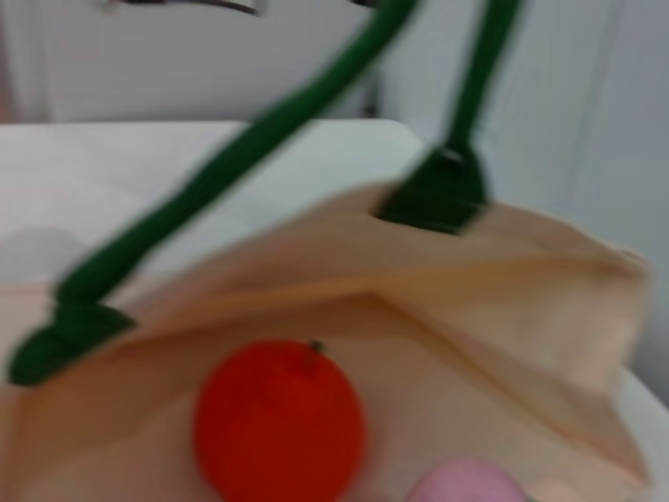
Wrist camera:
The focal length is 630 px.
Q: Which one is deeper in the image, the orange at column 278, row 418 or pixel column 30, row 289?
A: Pixel column 30, row 289.
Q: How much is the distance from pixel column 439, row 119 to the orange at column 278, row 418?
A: 47 centimeters.
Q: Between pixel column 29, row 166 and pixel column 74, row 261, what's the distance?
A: 18 centimeters.
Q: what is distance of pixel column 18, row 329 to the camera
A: 41 centimeters.
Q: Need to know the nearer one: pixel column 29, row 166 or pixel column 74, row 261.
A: Pixel column 74, row 261.
